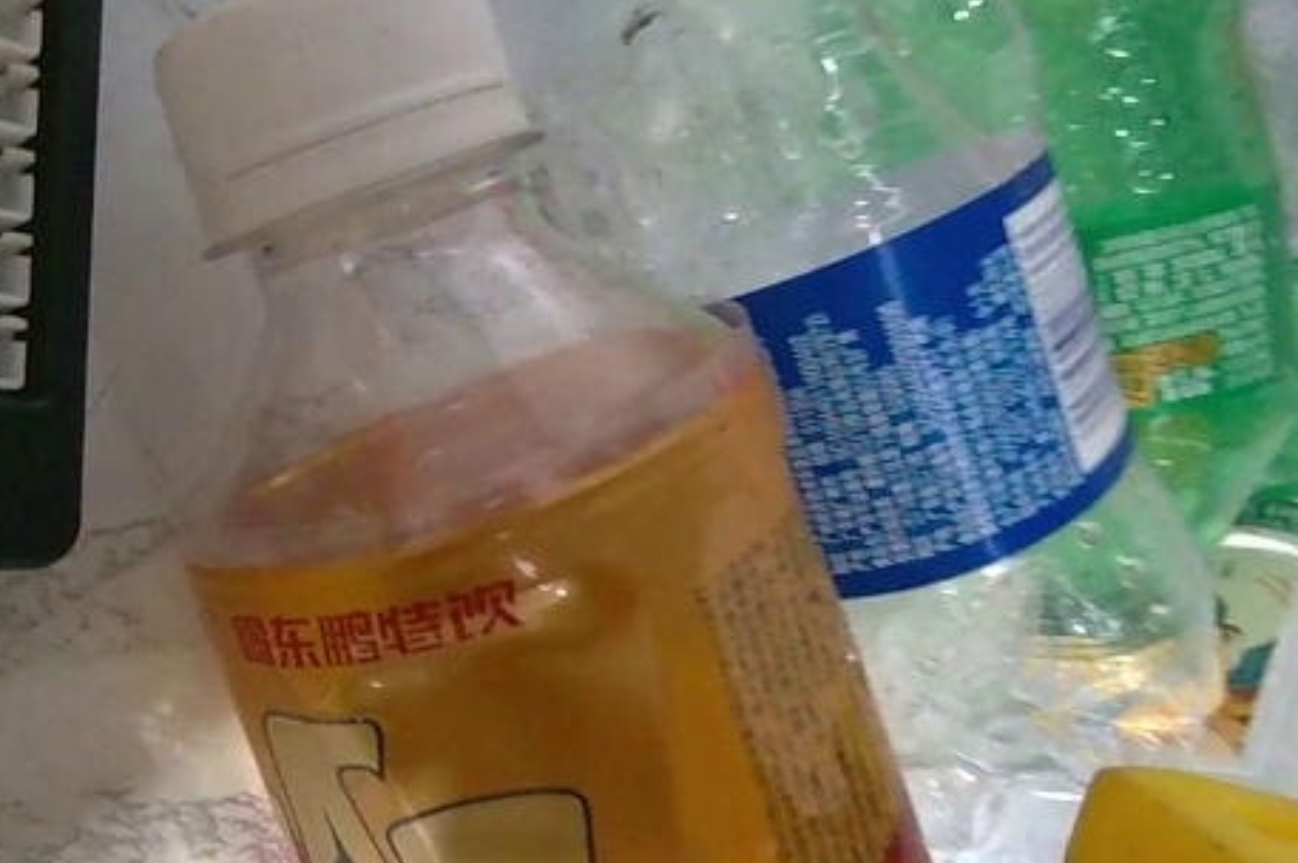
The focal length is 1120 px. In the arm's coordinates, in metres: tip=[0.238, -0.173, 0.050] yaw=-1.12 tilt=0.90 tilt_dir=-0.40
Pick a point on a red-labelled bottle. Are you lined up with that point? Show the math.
Red-labelled bottle: at (560, 651)
Where the gripper would land if lowered straight down: (510, 818)
Offset right in the picture ≈ -0.006 m, ignoring height (the point only appears right of the landing spot because of the viewpoint)
Offset up in the picture ≈ 0.016 m
Picture right, in the arm's axes = (cos(yaw), sin(yaw)) = (cos(-1.12), sin(-1.12)) = (0.436, -0.900)
Picture up, in the arm's axes = (-sin(yaw), cos(yaw)) = (0.900, 0.436)
Move = offset right × picture right + offset up × picture up = -0.006 × (0.436, -0.900) + 0.016 × (0.900, 0.436) = (0.012, 0.012) m
Target = tip + move = (0.238, -0.173) + (0.012, 0.012) = (0.250, -0.161) m
Length of the move = √(0.012² + 0.012²) = 0.017 m
Lined up (within 0.02 m)? 0.017 < 0.02, so yes
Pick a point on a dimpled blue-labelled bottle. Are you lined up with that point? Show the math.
Dimpled blue-labelled bottle: at (870, 336)
Where the gripper would land if lowered straight down: (510, 818)
Offset right in the picture ≈ 0.053 m
Offset up in the picture ≈ 0.047 m
Picture right, in the arm's axes = (cos(yaw), sin(yaw)) = (cos(-1.12), sin(-1.12)) = (0.436, -0.900)
Picture up, in the arm's axes = (-sin(yaw), cos(yaw)) = (0.900, 0.436)
Move = offset right × picture right + offset up × picture up = 0.053 × (0.436, -0.900) + 0.047 × (0.900, 0.436) = (0.065, -0.027) m
Target = tip + move = (0.238, -0.173) + (0.065, -0.027) = (0.303, -0.200) m
Length of the move = √(0.065² + (-0.027)²) = 0.070 m
Lined up (within 0.02 m)? 0.070 ≥ 0.02, so no
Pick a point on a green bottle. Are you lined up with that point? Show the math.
Green bottle: at (1146, 163)
Where the gripper would land if lowered straight down: (510, 818)
Offset right in the picture ≈ 0.117 m
Offset up in the picture ≈ 0.079 m
Picture right, in the arm's axes = (cos(yaw), sin(yaw)) = (cos(-1.12), sin(-1.12)) = (0.436, -0.900)
Picture up, in the arm's axes = (-sin(yaw), cos(yaw)) = (0.900, 0.436)
Move = offset right × picture right + offset up × picture up = 0.117 × (0.436, -0.900) + 0.079 × (0.900, 0.436) = (0.122, -0.071) m
Target = tip + move = (0.238, -0.173) + (0.122, -0.071) = (0.360, -0.244) m
Length of the move = √(0.122² + (-0.071)²) = 0.141 m
Lined up (within 0.02 m)? 0.141 ≥ 0.02, so no
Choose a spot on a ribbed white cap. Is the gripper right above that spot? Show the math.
Ribbed white cap: at (339, 80)
Where the gripper would land if lowered straight down: (510, 818)
Offset right in the picture ≈ -0.017 m
Offset up in the picture ≈ 0.059 m
Picture right, in the arm's axes = (cos(yaw), sin(yaw)) = (cos(-1.12), sin(-1.12)) = (0.436, -0.900)
Picture up, in the arm's axes = (-sin(yaw), cos(yaw)) = (0.900, 0.436)
Move = offset right × picture right + offset up × picture up = -0.017 × (0.436, -0.900) + 0.059 × (0.900, 0.436) = (0.046, 0.041) m
Target = tip + move = (0.238, -0.173) + (0.046, 0.041) = (0.284, -0.132) m
Length of the move = √(0.046² + 0.041²) = 0.062 m
Lined up (within 0.02 m)? 0.062 ≥ 0.02, so no
